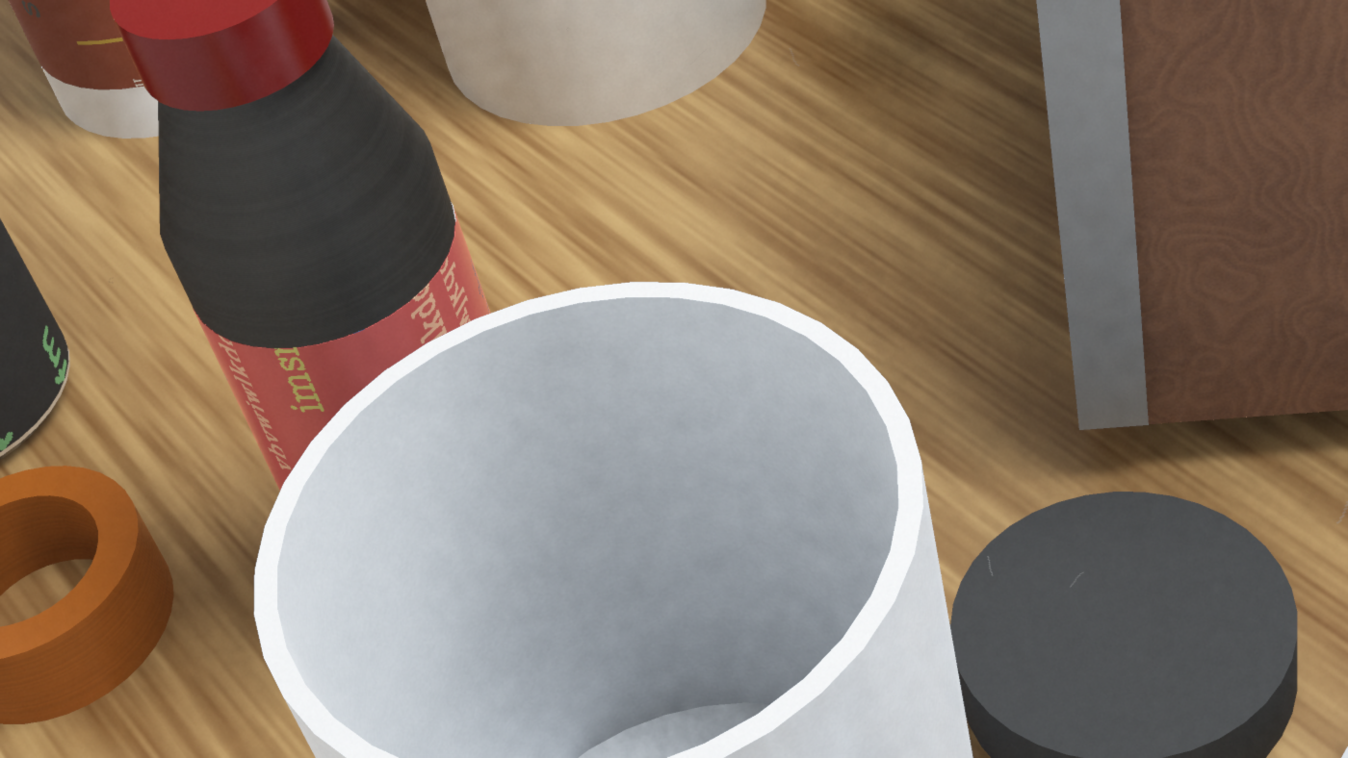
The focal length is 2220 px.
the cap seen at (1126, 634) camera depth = 0.359m.
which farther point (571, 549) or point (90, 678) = Point (90, 678).
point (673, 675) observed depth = 0.372m.
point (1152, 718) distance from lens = 0.346m.
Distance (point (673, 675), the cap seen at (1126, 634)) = 0.075m.
